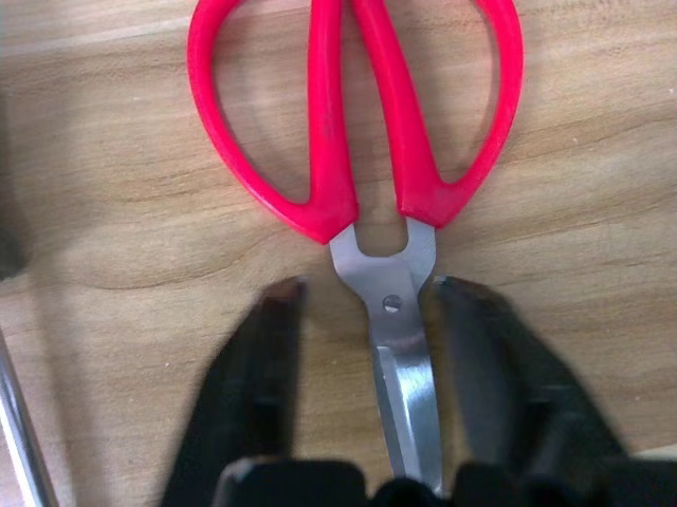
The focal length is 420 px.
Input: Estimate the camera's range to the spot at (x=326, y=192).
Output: 10.4 cm.
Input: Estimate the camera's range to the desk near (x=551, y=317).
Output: 10.7 cm.
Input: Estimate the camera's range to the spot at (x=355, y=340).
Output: 10.6 cm.
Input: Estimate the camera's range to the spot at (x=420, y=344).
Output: 10.1 cm.
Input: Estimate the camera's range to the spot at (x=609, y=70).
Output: 11.5 cm.
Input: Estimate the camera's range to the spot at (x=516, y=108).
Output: 11.0 cm.
